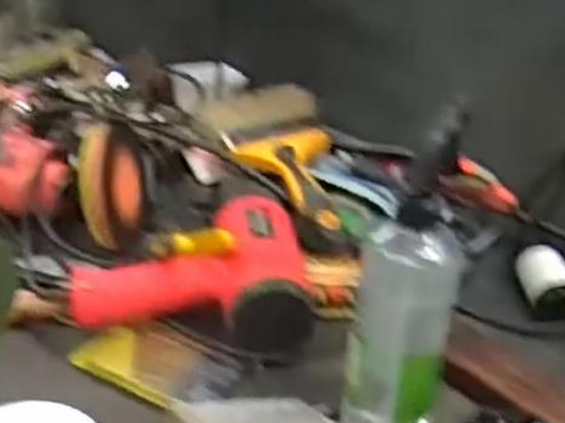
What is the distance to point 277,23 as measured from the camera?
37.60 inches

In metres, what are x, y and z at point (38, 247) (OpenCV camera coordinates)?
(-0.217, 0.032, 0.787)

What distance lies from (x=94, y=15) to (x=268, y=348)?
0.69 meters

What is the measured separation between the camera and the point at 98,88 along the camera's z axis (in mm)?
1029

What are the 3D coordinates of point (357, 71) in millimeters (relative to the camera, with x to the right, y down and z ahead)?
(81, -152, 970)

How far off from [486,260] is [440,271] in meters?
0.27

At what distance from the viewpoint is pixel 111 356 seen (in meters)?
0.69

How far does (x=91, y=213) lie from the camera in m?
0.78

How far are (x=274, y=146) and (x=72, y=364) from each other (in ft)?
0.99

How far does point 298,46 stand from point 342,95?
0.07m

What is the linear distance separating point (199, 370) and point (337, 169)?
0.28 metres

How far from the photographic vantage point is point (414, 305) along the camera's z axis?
0.58 m

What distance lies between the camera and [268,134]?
89.3 centimetres

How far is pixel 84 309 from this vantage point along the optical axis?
0.69m

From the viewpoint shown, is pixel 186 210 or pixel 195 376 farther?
pixel 186 210

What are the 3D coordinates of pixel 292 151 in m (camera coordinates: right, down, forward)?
(0.010, -0.058, 0.863)

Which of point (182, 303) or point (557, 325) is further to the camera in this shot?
point (557, 325)

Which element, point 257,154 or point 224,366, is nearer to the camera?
point 224,366

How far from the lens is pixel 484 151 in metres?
0.94

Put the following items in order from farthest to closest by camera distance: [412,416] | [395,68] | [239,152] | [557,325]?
[395,68] → [239,152] → [557,325] → [412,416]

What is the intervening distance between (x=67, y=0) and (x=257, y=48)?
0.39 metres

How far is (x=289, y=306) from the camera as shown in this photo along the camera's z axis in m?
0.68

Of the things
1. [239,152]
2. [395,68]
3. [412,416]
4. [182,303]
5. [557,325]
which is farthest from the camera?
[395,68]
